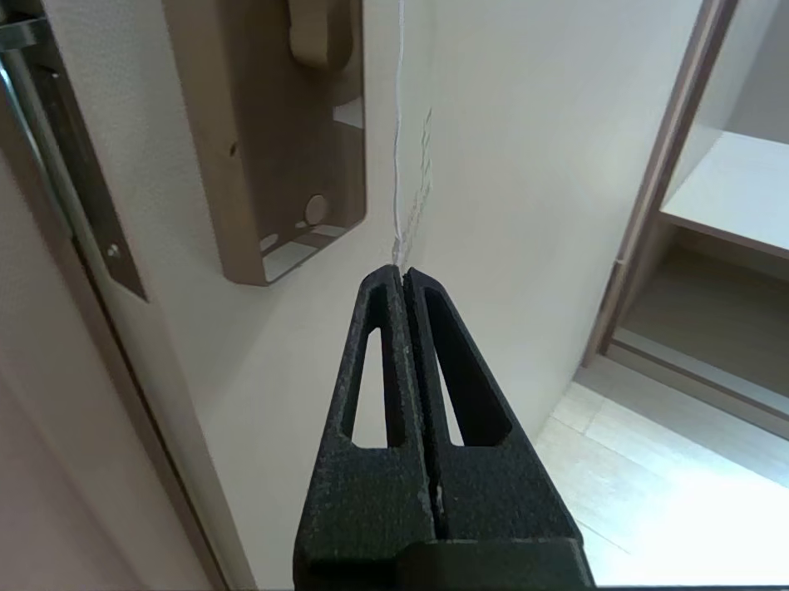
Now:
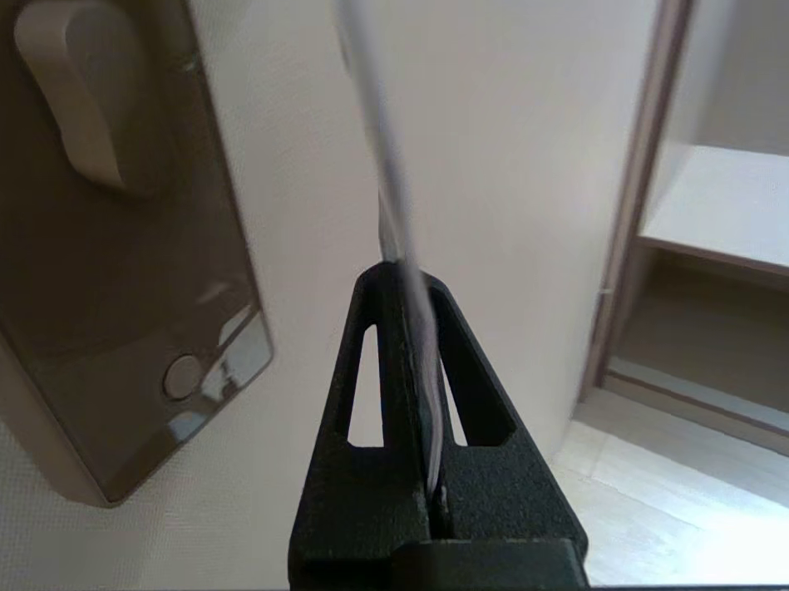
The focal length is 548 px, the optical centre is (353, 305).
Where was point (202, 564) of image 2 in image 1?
[290, 383]
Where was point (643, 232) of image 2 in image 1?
[663, 208]
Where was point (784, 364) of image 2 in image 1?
[780, 349]
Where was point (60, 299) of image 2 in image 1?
[268, 130]
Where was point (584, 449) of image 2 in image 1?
[581, 408]
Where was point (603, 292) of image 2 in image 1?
[617, 262]
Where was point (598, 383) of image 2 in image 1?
[601, 351]
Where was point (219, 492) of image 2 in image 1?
[309, 328]
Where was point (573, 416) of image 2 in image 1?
[574, 378]
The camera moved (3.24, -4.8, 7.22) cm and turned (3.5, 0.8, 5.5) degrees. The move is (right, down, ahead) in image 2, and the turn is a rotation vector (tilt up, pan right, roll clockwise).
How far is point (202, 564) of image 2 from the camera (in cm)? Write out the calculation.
Same point in image 1: (290, 383)
Lens distortion: small
Without the rotation = (290, 383) rotated by (-3.5, -0.8, -5.5) degrees = (291, 424)
Shift in y = 424 - 564 = -140 px
Pixels from centre = 424 - 305 = 119 px
Depth = (focal length · move down - pixels from centre · move ahead) / shift = (548 · (-4.8) - 119 · 7.22) / (-140) = (-2630.4 - 859.18) / (-140) = -3489.58 / (-140) = 24.9 cm
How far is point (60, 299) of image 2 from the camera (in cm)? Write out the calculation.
Same point in image 1: (268, 130)
Lens distortion: small
Without the rotation = (268, 130) rotated by (-3.5, -0.8, -5.5) degrees = (247, 175)
Shift in x = 247 - 60 = 187 px
Pixels from centre = 247 - 353 = -106 px
Depth = (focal length · move right - pixels from centre · move ahead) / shift = (548 · 3.24 - (-106) · 7.22) / 187 = (1775.52 - (-765.32)) / 187 = 2540.84 / 187 = 13.6 cm
